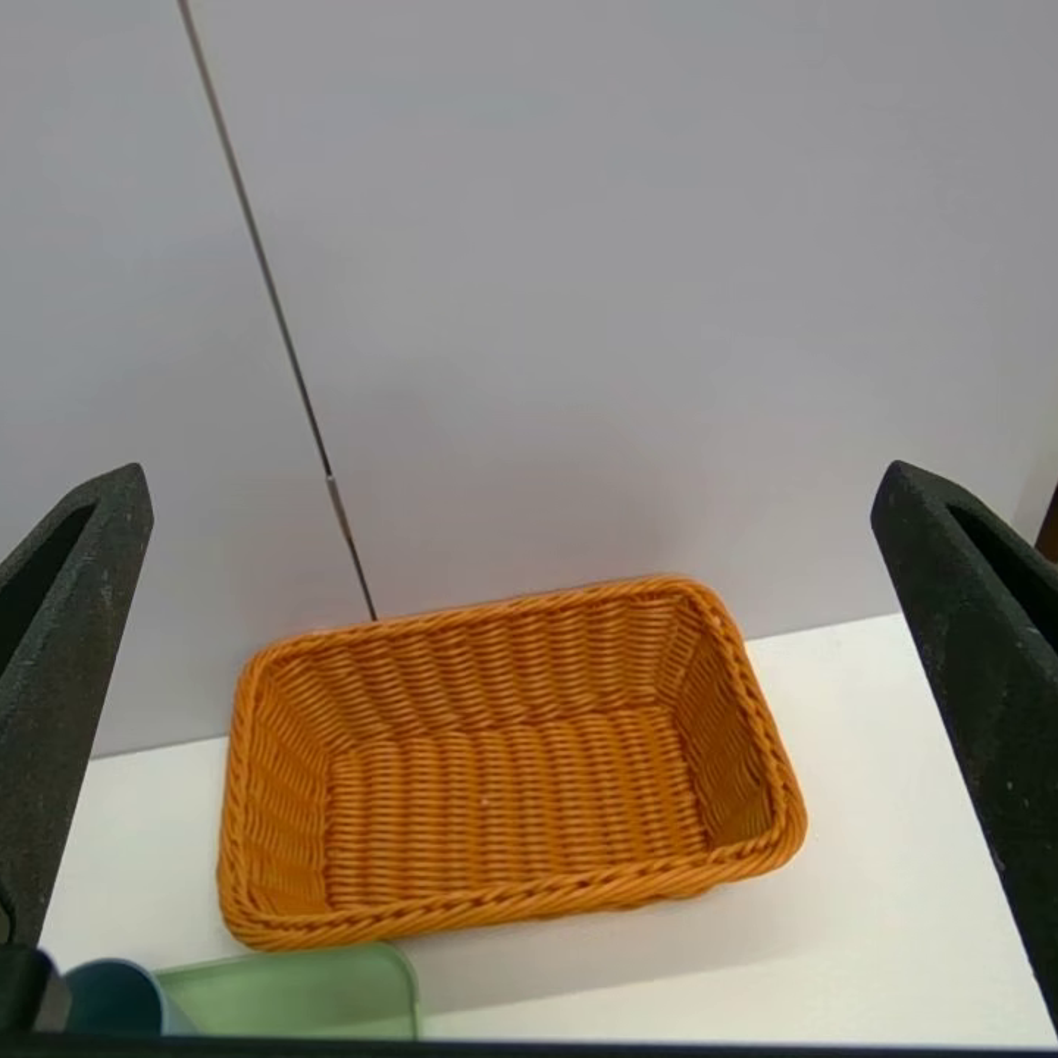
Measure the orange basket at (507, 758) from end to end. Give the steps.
Actual size ≈ 30.1 cm
Edges: (223, 812), (772, 720)
Apparent size = √((772 - 223)² + (812 - 720)²) = 557 px
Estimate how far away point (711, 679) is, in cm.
56.1
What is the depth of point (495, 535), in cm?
56.6
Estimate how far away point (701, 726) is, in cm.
57.0
